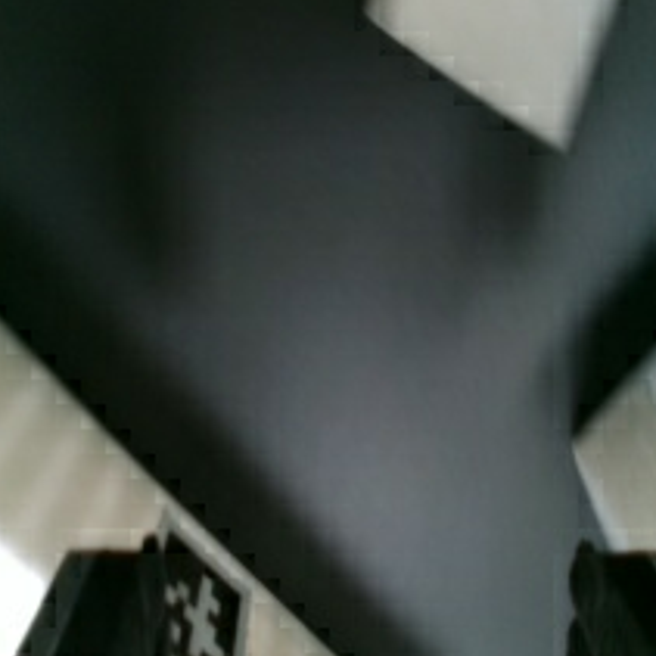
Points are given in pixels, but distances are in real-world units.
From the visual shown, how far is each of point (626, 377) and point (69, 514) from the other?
5.06 inches

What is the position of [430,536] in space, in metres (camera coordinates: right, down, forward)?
(0.026, 0.030, 0.126)

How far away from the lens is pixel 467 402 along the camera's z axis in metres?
0.119

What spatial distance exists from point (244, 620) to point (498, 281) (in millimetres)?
75

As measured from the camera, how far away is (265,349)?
0.374 ft

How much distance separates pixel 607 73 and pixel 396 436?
2.55 inches

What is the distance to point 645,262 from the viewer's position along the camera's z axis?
11.4cm

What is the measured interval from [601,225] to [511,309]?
0.022 meters

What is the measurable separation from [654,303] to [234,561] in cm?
10.7

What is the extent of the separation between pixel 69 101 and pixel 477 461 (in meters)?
0.103

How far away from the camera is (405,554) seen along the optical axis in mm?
127

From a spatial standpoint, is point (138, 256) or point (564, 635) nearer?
point (138, 256)

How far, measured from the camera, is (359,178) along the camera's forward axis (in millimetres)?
107

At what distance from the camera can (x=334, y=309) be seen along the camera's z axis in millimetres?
113

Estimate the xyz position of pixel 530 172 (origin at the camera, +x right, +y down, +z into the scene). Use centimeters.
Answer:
(4.5, -1.9, 10.8)

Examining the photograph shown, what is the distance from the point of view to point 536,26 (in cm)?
7.6

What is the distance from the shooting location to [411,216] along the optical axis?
10.9 cm

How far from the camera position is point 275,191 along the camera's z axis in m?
0.107

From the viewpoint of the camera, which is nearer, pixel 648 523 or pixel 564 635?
pixel 648 523

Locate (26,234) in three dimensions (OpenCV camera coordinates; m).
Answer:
(-0.065, -0.011, 0.107)
